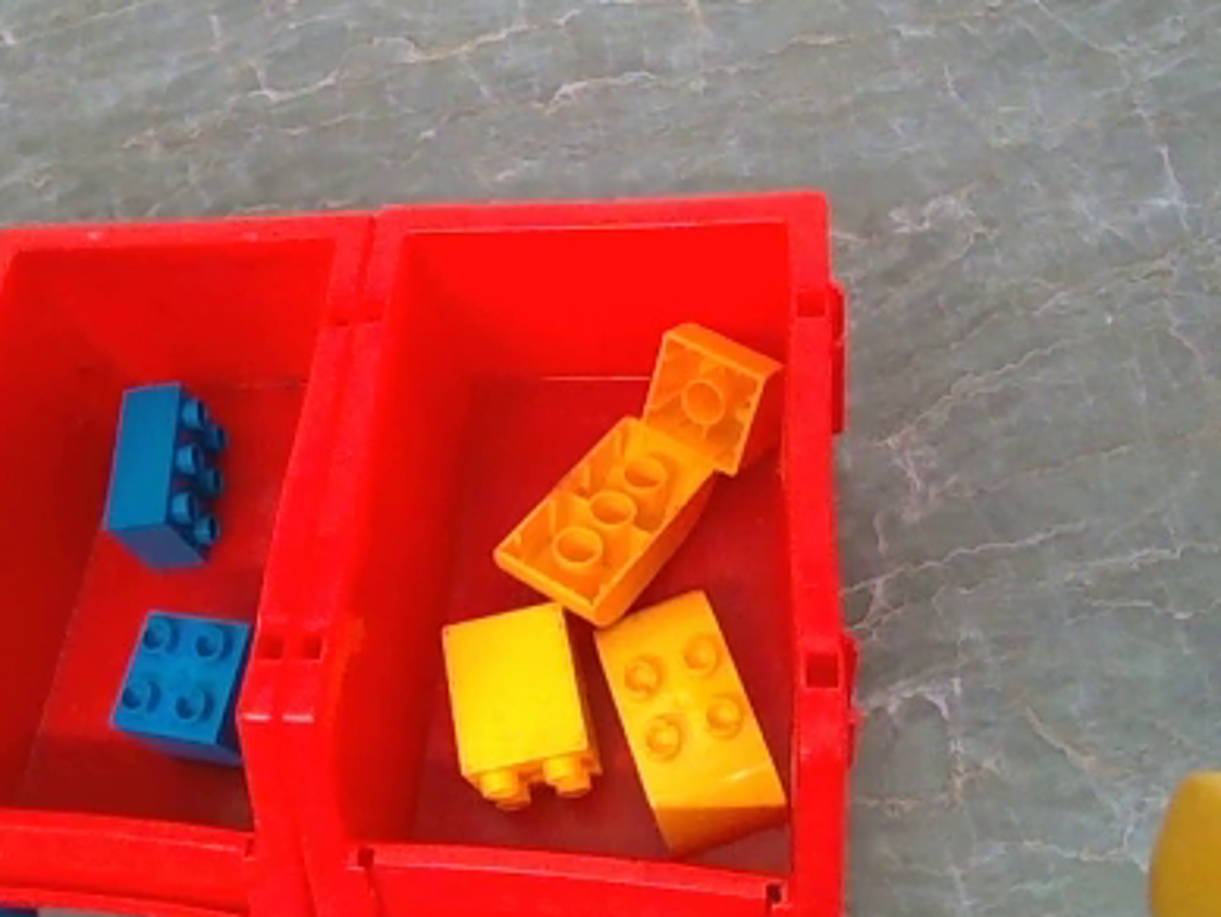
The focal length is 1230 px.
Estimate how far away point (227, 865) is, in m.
0.291
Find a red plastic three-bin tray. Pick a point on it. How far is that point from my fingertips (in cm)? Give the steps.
Where the fingertips would meet: at (541, 831), depth ≈ 9.3 cm
Red plastic three-bin tray: at (409, 365), depth ≈ 32.9 cm
Ahead = object depth − fingertip depth = 32.9 − 9.3 = 23.6 cm
Right of the fingertips ≈ -3.4 cm
Down from the fingertips ≈ -3.6 cm
Distance = √(ahead² + right² + down²) = √(23.6² + (-3.4)² + (-3.6)²) = 24.1 cm
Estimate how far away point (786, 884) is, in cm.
25.9
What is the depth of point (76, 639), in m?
0.375
